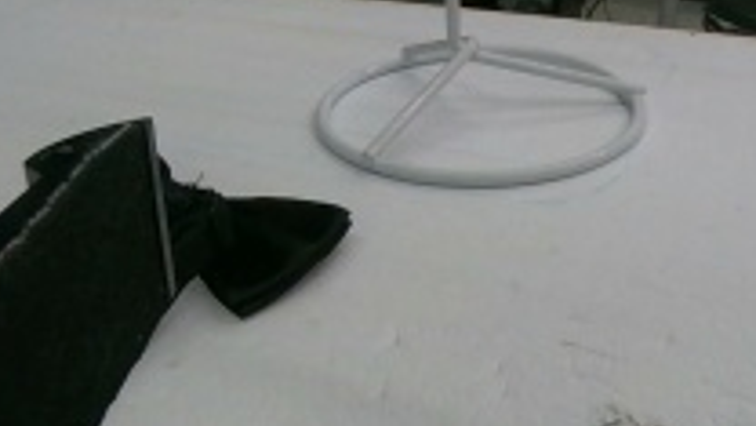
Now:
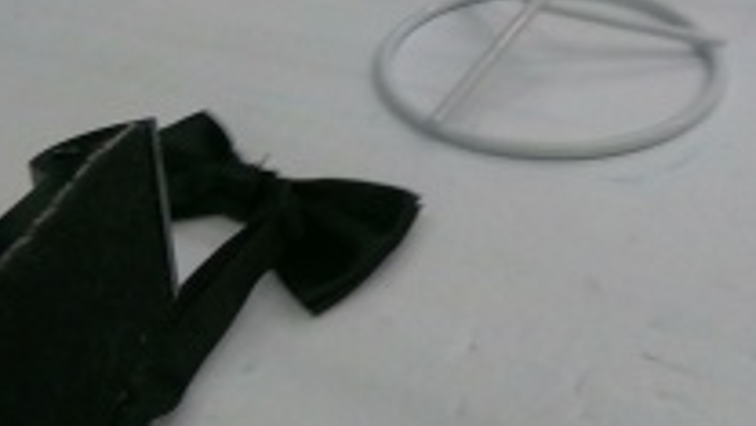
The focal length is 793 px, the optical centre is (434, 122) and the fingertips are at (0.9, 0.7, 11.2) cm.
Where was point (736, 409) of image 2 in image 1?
[650, 384]
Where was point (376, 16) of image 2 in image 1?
[318, 77]
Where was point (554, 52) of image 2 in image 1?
[485, 103]
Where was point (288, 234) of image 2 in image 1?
[219, 242]
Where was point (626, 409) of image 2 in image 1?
[545, 387]
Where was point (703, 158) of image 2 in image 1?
[622, 183]
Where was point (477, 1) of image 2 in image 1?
[417, 64]
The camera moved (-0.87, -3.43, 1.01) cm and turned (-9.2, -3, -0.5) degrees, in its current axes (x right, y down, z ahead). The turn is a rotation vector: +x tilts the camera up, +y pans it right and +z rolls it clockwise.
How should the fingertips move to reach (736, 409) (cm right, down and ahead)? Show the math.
Match in image 1: (650, 384)
Lens distortion: small
Corrected for the turn = (650, 384) rotated by (9.2, 3, 0.5) degrees = (684, 254)
Parallax in y = 254 - 409 = -155 px
Pixels from centre = 254 - 122 = 132 px
Depth = (focal length * move down - pixels from centre * move ahead) / parallax = (793 * (-3.43) - 132 * 1.01) / (-155) = (-2719.99 - 133.32) / (-155) = -2853.31 / (-155) = 18.4 cm
Right of the camera = (x - centre x) * depth / focal length = (736 - 434) * 18.4 / 793 = 7.0 cm
Down from the camera = (y - centre y) * depth / focal length = (409 - 122) * 18.4 / 793 = 6.7 cm
From the fingertips = (right, down, depth) - fingertips = (7.0, 6.7, 18.4) - (0.9, 0.7, 11.2) = (6.1, 6.0, 7.2) cm
Between the fingers? no
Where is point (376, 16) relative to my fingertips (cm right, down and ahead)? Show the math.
Match in image 1: (318, 77)
Lens distortion: small
Corrected for the turn = (318, 77) rotated by (9.2, 3, 0.5) degrees = (359, -53)
Parallax in y = -53 - 16 = -69 px
Pixels from centre = -53 - 122 = -175 px
Depth = (focal length * move down - pixels from centre * move ahead) / parallax = (793 * (-3.43) - (-175) * 1.01) / (-69) = (-2719.99 - (-176.75)) / (-69) = -2543.24 / (-69) = 36.9 cm
Right of the camera = (x - centre x) * depth / focal length = (376 - 434) * 36.9 / 793 = -2.7 cm
Down from the camera = (y - centre y) * depth / focal length = (16 - 122) * 36.9 / 793 = -4.9 cm
From the fingertips = (right, down, depth) - fingertips = (-2.7, -4.9, 36.9) - (0.9, 0.7, 11.2) = (-3.6, -5.6, 25.7) cm
Between the fingers? no
